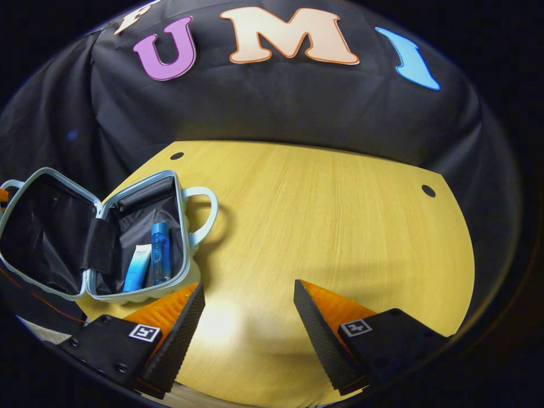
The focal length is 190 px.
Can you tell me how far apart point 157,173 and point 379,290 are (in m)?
0.55

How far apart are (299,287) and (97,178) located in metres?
1.22

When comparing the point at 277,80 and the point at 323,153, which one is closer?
the point at 277,80

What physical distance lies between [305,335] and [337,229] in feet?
0.75

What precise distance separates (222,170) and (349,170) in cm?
37.5

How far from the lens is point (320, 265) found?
29.1 centimetres

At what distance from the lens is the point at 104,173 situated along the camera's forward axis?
2.398 ft

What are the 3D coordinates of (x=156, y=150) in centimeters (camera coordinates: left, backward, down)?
(59.3, -77.5, -32.9)

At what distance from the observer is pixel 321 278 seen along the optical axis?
0.27 m

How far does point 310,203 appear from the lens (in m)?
0.40

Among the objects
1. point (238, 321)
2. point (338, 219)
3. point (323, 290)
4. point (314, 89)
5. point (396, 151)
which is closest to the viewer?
point (323, 290)

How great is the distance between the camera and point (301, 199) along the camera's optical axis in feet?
1.35

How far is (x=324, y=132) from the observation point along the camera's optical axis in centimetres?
52.8

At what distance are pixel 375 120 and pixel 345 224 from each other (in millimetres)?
383

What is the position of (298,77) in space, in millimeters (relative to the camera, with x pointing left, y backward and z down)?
(-92, -399, -408)

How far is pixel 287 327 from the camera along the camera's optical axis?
21.1 centimetres

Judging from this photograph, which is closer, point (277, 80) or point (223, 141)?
point (277, 80)

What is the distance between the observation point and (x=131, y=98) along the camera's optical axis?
507mm

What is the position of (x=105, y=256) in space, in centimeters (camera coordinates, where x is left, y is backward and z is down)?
(31.8, -22.6, 11.4)

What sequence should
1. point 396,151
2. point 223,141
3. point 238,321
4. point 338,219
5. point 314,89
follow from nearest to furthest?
1. point 238,321
2. point 338,219
3. point 314,89
4. point 396,151
5. point 223,141

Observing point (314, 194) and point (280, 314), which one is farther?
point (314, 194)

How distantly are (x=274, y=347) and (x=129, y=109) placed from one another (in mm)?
1101

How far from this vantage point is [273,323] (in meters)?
0.22
